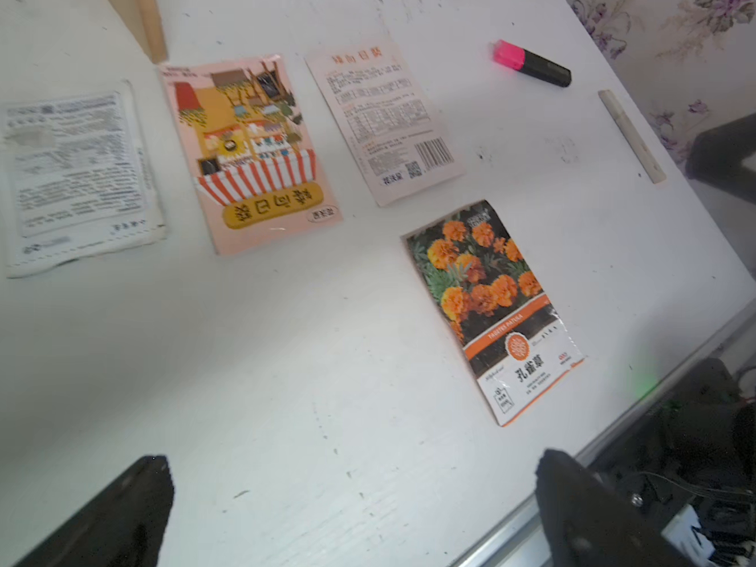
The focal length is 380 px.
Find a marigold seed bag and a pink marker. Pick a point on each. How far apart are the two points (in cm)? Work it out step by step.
Marigold seed bag: pixel (490, 307), depth ≈ 36.3 cm
Pink marker: pixel (531, 64), depth ≈ 46.7 cm
Offset across the image ≈ 27.7 cm
Depth offset = 46.7 - 36.3 = 10.4 cm
Distance = √(offset across the image² + depth offset²) = √(27.7² + 10.4²) = 29.6 cm
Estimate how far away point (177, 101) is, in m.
0.338
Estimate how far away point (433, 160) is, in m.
0.397
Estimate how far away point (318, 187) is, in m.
0.354
